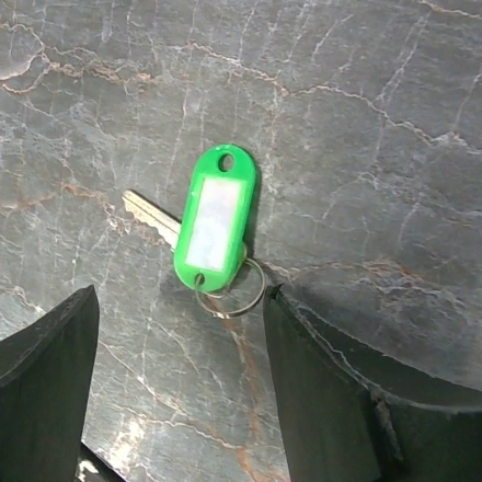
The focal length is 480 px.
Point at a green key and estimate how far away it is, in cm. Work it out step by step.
Location: (209, 256)
Opposite edges: (200, 291), (235, 146)
Span in pixels = sqrt((235 - 200)**2 + (291 - 146)**2) = 149 px
True span ~ 4.9 cm
Distance from the camera = focal length * true span / span in pixels = 480 * 4.9 / 149 = 15.8 cm
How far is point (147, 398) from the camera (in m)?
0.178
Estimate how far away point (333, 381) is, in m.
0.081
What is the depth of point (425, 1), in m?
0.129
